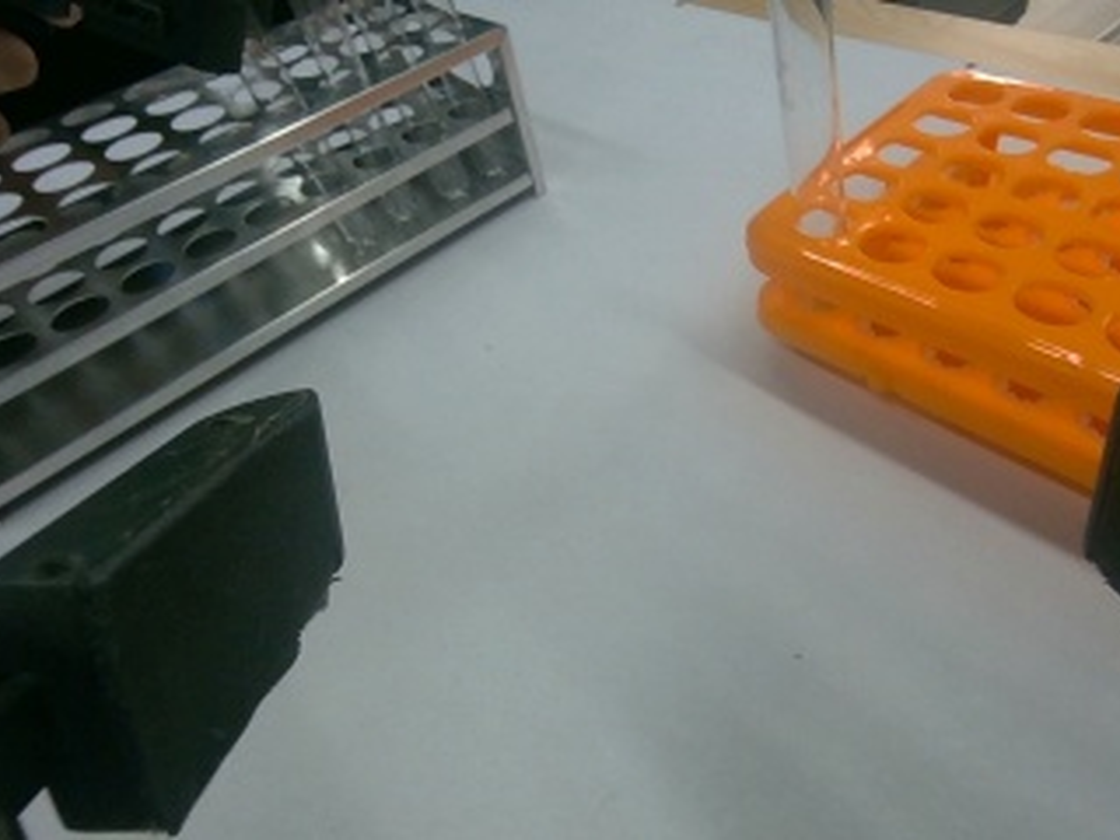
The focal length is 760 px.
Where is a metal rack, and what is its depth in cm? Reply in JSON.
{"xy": [57, 344], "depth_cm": 23.7}
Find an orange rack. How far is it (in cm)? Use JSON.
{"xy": [1093, 243], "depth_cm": 20.2}
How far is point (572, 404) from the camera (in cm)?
25.2
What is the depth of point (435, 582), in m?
0.211
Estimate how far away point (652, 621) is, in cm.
19.6
